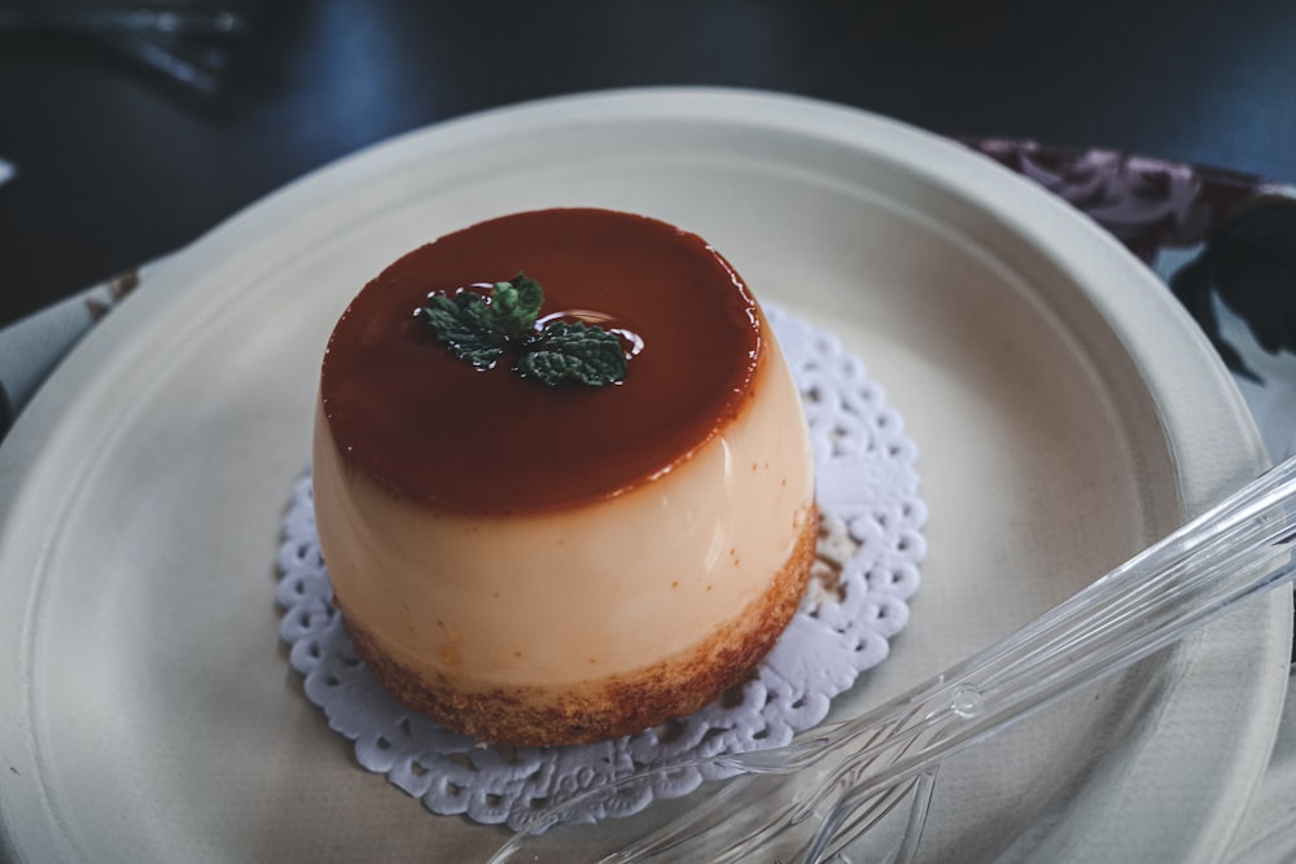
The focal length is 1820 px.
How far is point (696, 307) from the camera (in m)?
0.294
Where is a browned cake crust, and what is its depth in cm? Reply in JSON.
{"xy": [614, 692], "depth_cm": 28.6}
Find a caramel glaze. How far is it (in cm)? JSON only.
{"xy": [530, 419], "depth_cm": 27.5}
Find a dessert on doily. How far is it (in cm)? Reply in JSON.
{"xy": [561, 477], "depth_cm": 26.9}
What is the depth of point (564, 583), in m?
0.272
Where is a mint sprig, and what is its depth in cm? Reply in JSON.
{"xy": [524, 338], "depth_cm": 28.6}
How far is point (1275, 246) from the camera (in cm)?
33.9
